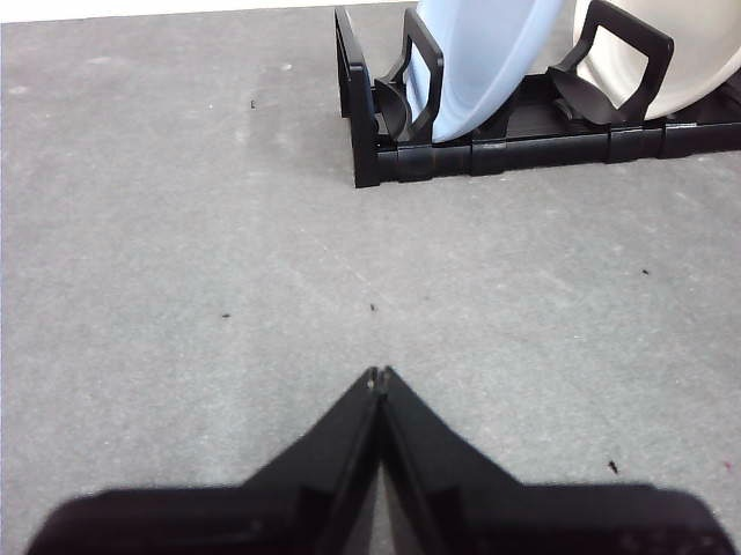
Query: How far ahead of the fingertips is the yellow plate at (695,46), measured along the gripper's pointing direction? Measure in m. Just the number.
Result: 0.278
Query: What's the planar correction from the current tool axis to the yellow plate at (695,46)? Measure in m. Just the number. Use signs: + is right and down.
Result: 0.209, -0.093
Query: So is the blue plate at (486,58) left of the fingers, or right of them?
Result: right
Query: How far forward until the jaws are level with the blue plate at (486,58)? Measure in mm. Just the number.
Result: 266
